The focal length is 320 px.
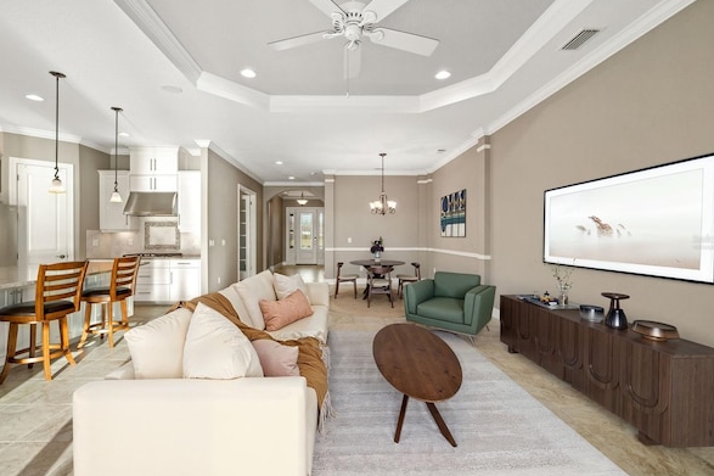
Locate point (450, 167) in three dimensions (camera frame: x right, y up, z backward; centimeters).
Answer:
(189, 143, -648)

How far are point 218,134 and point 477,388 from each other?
4872mm

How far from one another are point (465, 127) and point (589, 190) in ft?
7.33

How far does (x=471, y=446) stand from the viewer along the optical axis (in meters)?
1.91

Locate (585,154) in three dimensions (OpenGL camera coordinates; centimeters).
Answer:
(216, 79, -307)

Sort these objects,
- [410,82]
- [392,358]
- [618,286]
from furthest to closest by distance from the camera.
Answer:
[410,82], [618,286], [392,358]

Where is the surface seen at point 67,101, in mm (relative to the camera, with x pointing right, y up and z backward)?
(-3601, 1689, -3833)

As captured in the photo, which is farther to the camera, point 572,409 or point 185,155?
point 185,155

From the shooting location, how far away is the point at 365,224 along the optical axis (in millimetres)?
7937

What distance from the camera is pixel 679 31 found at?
7.39ft

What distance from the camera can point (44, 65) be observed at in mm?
2986

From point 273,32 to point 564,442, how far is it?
12.1 ft

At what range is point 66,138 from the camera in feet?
16.7

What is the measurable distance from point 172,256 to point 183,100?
9.82 ft

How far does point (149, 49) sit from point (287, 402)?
10.2 ft

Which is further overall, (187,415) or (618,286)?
(618,286)

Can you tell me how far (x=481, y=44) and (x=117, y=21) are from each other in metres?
3.03

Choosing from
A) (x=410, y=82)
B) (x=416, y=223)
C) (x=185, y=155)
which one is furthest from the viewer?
(x=416, y=223)

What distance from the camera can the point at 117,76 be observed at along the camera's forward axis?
3.14m

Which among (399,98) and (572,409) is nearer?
(572,409)

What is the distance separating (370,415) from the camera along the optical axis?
220 centimetres

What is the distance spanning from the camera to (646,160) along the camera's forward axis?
249 cm

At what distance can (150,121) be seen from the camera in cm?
440
